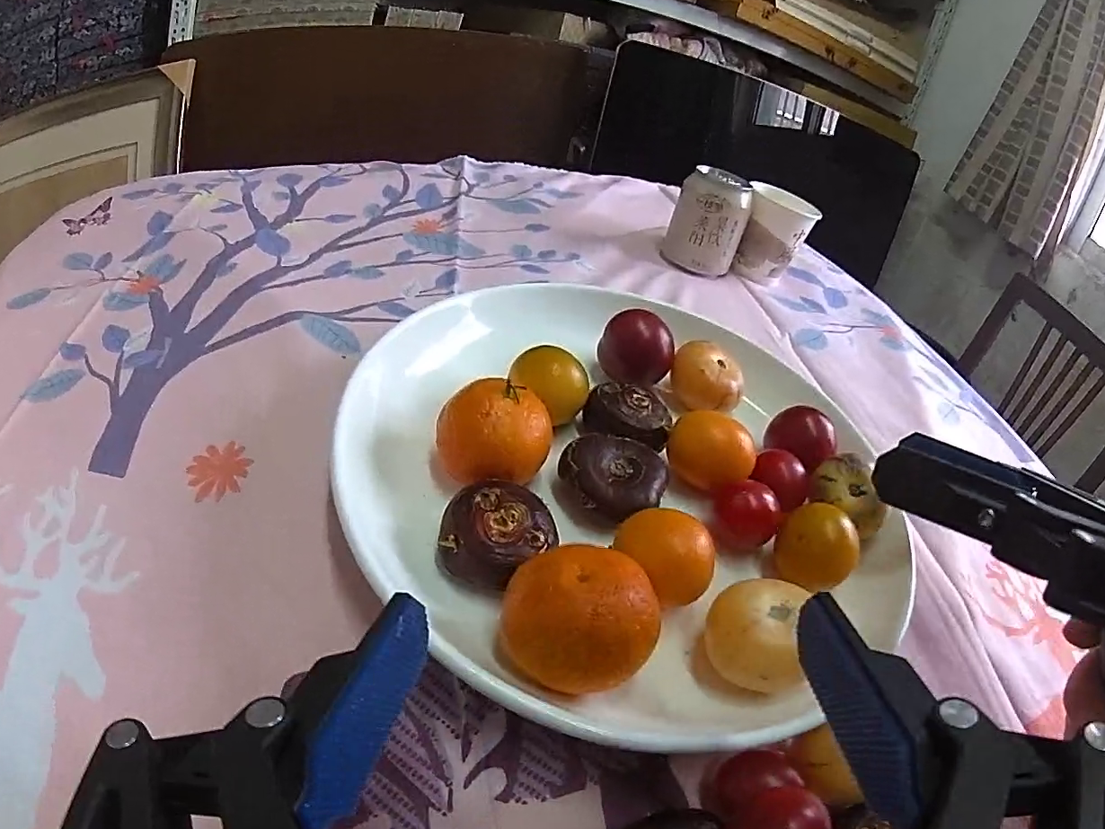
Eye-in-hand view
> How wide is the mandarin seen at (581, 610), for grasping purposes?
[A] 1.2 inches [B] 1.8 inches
B
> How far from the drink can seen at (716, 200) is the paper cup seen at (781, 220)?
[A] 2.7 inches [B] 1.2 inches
A
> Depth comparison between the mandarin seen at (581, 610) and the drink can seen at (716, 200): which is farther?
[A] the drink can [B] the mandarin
A
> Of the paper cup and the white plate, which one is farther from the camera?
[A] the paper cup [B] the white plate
A
